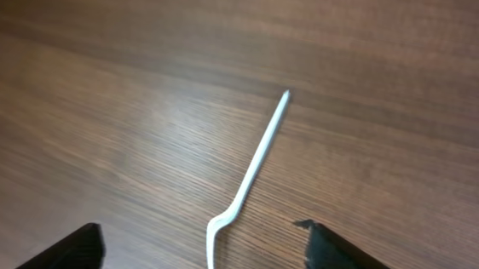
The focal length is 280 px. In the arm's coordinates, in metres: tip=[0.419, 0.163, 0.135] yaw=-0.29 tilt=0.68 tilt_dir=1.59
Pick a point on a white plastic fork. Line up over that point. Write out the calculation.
White plastic fork: pixel (224, 219)
Spot straight below the gripper: (246, 209)
Gap right in the image ≈ -0.018 m
Gap up in the image ≈ -0.009 m
Image right, in the arm's axes = (cos(yaw), sin(yaw)) = (cos(-0.29), sin(-0.29)) = (0.958, -0.286)
Image up, in the arm's axes = (-sin(yaw), cos(yaw)) = (0.286, 0.958)
Move = gap right × image right + gap up × image up = -0.018 × (0.958, -0.286) + (-0.009) × (0.286, 0.958) = (-0.020, -0.003) m
Target = tip + move = (0.419, 0.163) + (-0.020, -0.003) = (0.399, 0.160) m
Length of the move = √((-0.020)² + (-0.003)²) = 0.02022 m
Lined up already (within 0.02 m)? 0.02022 ≥ 0.02, so no
